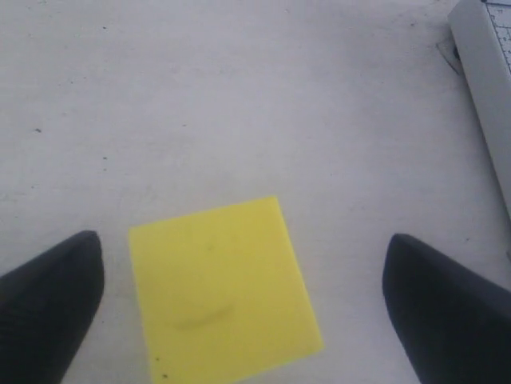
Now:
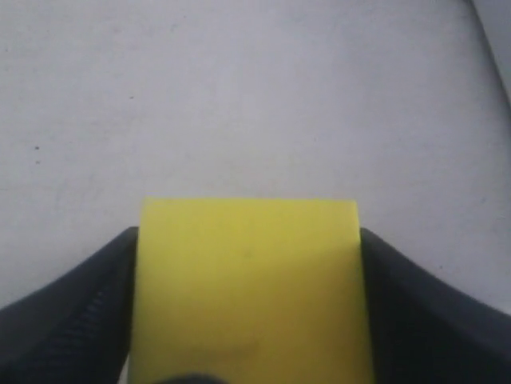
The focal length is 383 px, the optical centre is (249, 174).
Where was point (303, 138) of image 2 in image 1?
[321, 172]
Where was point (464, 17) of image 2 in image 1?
[458, 88]
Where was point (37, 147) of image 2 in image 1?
[105, 158]
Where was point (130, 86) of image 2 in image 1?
[183, 116]
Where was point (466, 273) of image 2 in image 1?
hidden
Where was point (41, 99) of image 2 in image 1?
[112, 119]
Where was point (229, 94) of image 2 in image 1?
[262, 130]
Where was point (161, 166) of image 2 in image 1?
[204, 182]
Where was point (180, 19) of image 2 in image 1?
[227, 67]
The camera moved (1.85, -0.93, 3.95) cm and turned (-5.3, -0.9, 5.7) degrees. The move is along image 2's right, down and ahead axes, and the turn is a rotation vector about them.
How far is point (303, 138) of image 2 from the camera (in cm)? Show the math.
Match in image 1: (321, 172)
Lens distortion: small
Without the rotation = (321, 172) rotated by (5.3, 0.9, -5.7) degrees = (325, 129)
Shift in x = 325 - 303 = 22 px
Pixels from centre = 325 - 249 = 76 px
Depth = (focal length × move right - pixels from centre × move ahead) / shift = (383 × 1.85 - 76 × 3.95) / 22 = (708.55 - 300.2) / 22 = 408.35 / 22 = 18.6 cm
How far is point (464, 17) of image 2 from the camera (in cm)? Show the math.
Match in image 1: (458, 88)
Lens distortion: small
Without the rotation = (458, 88) rotated by (5.3, 0.9, -5.7) degrees = (460, 27)
Shift in y = 27 - 17 = 10 px
Pixels from centre = 27 - 174 = -147 px
Depth = (focal length × move down - pixels from centre × move ahead) / shift = (383 × (-0.93) - (-147) × 3.95) / 10 = (-356.19 - (-580.65)) / 10 = 224.46 / 10 = 22.4 cm
